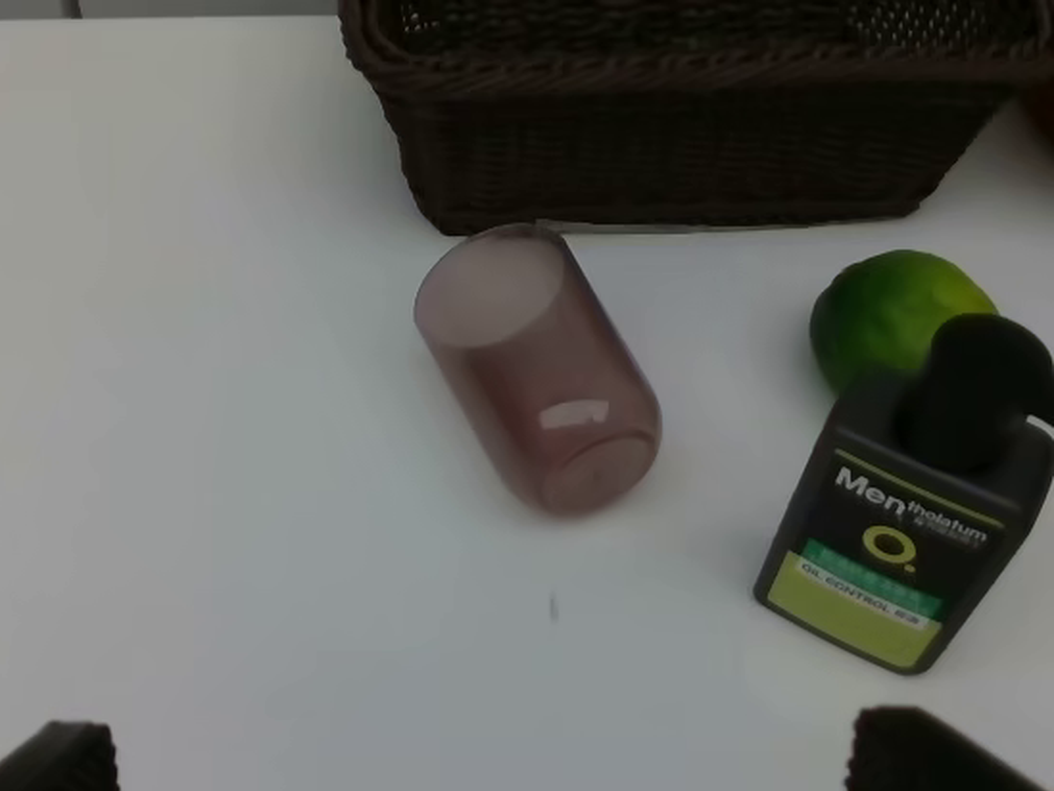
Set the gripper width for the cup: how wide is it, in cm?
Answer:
6.1 centimeters
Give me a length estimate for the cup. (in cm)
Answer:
11.3 centimeters
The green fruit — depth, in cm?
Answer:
43.9 centimeters
